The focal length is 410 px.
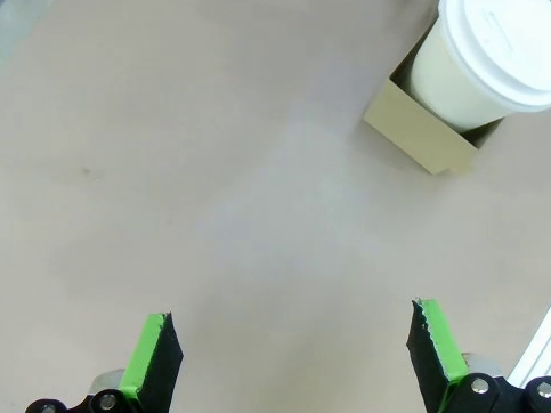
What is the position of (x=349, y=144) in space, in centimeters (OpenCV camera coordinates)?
(6.5, -5.5, 35.8)

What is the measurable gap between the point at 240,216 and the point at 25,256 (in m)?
0.22

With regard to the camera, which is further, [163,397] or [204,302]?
[204,302]

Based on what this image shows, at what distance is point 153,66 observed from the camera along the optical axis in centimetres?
36.9

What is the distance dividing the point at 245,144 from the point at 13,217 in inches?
9.62

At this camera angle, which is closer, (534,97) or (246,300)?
(534,97)

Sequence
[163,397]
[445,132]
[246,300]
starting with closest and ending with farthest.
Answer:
[163,397] < [445,132] < [246,300]

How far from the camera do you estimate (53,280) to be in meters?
0.35

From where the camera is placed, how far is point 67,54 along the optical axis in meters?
0.37

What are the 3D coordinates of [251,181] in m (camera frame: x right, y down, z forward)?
(-0.021, -0.021, 0.356)

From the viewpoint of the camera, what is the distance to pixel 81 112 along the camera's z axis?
365 mm

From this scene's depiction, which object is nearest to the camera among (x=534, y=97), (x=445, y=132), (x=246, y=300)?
(x=534, y=97)

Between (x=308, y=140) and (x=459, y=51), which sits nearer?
(x=459, y=51)

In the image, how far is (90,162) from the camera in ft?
1.18

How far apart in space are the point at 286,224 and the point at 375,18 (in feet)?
0.72

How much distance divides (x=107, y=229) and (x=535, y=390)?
348 mm

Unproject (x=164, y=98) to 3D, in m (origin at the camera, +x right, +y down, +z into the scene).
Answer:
(-0.103, -0.100, 0.365)

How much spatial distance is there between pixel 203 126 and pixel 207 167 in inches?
1.49

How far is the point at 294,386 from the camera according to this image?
0.34 meters

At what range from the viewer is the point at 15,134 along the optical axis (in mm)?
364

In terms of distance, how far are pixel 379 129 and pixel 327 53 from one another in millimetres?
89

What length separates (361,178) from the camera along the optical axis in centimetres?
35.4

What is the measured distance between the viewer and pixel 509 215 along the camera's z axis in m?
0.35
